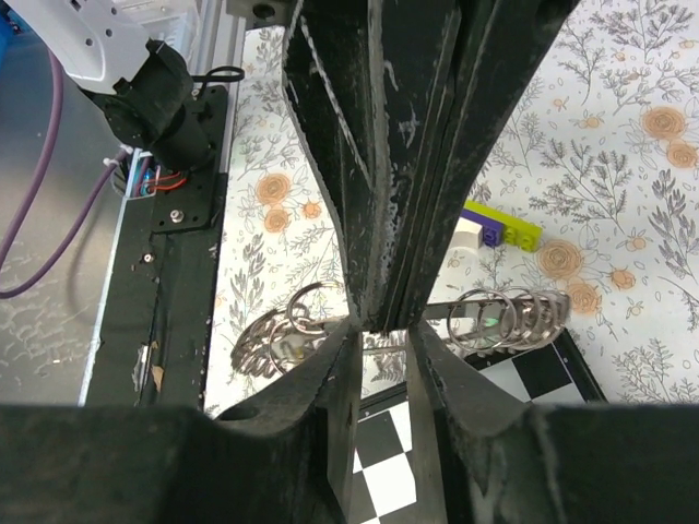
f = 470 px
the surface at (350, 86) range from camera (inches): 4.6
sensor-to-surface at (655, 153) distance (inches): 17.0
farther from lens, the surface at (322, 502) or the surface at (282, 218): surface at (282, 218)
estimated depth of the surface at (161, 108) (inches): 18.0
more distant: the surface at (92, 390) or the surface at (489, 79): surface at (92, 390)
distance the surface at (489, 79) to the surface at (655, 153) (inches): 17.1
